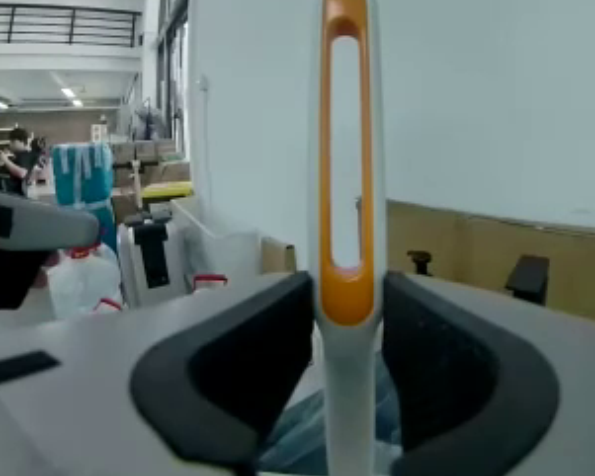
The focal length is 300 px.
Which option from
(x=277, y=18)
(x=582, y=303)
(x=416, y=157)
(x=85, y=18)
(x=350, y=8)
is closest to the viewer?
(x=350, y=8)

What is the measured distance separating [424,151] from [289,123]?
0.533 m

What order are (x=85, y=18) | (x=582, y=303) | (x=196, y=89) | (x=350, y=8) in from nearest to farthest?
(x=350, y=8) < (x=582, y=303) < (x=196, y=89) < (x=85, y=18)

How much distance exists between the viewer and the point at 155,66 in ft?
14.633

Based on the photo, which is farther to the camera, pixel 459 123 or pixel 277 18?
pixel 277 18

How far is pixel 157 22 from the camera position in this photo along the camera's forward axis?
423.0cm

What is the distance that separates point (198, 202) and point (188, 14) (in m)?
1.352

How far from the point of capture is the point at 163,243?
3.982ft

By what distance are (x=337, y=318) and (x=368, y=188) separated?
51 mm

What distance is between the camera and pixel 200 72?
5.597 feet

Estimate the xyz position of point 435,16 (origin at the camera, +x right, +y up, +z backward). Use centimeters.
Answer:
(26.7, 42.0, -42.6)

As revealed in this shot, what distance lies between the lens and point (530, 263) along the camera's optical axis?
35.1 centimetres

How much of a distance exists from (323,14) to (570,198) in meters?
0.490

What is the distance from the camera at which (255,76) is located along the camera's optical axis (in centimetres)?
107.9

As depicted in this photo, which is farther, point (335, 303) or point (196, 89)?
point (196, 89)

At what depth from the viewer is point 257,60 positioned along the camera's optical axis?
104.5 centimetres

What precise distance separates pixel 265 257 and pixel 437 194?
805 millimetres

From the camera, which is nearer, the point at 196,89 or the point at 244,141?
the point at 244,141

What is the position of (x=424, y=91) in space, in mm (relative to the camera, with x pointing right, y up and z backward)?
(254, 285, -511)

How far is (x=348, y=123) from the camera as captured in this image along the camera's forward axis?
2.331 feet

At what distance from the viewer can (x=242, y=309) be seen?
0.315ft

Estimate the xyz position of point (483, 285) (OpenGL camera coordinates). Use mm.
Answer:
(331, -107, -504)

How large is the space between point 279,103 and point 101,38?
5989 mm
